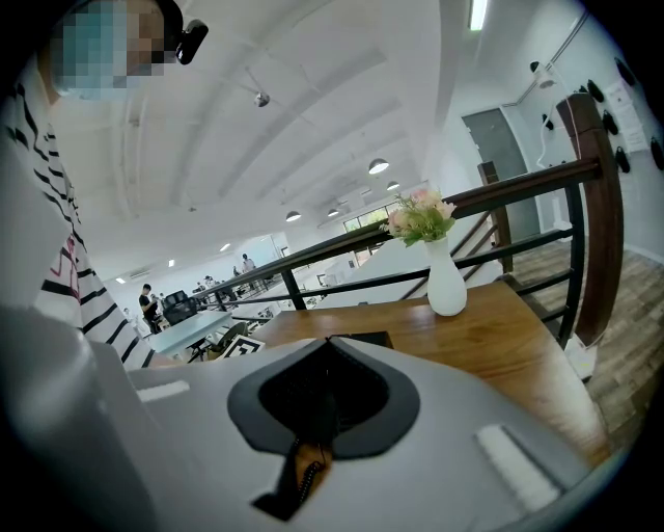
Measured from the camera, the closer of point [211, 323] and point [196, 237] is point [211, 323].
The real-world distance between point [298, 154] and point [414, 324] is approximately 5.00 m.
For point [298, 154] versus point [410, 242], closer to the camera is point [410, 242].
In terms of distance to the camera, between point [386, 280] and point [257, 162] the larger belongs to point [257, 162].
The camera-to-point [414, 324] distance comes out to 0.45 m.
